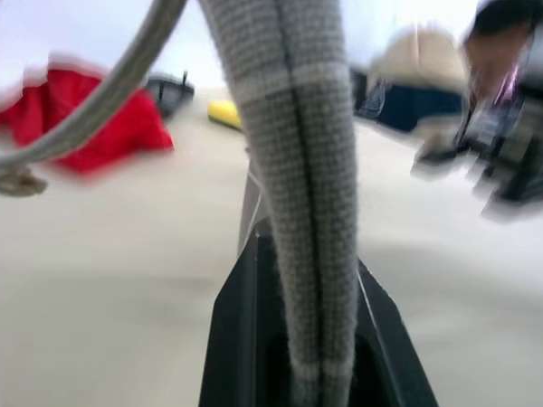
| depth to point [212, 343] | 2.4 in |
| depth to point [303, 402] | 2.3 in |
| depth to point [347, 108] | 2.1 in |
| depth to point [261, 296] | 2.5 in |
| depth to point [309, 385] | 2.3 in |
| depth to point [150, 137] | 17.6 in |
